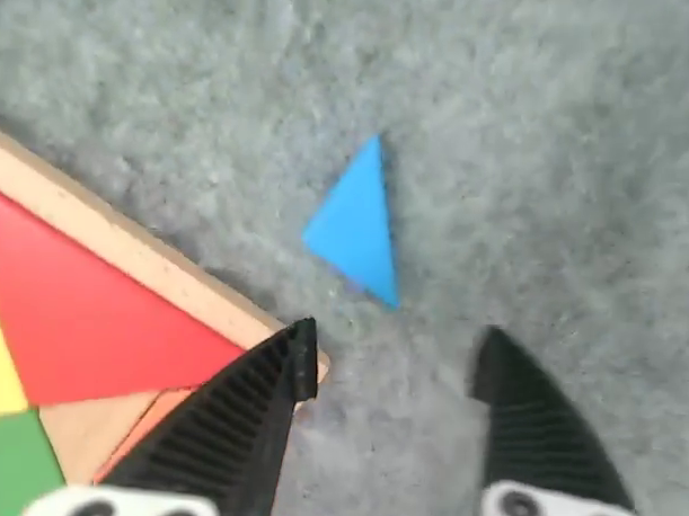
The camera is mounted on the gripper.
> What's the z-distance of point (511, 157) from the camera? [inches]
6.1 in.
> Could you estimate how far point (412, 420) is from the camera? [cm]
17.9 cm.
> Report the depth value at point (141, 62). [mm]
136 mm.
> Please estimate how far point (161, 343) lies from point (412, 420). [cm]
8.8 cm.
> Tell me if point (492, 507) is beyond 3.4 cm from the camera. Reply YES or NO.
YES.
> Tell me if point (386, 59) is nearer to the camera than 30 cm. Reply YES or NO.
YES.
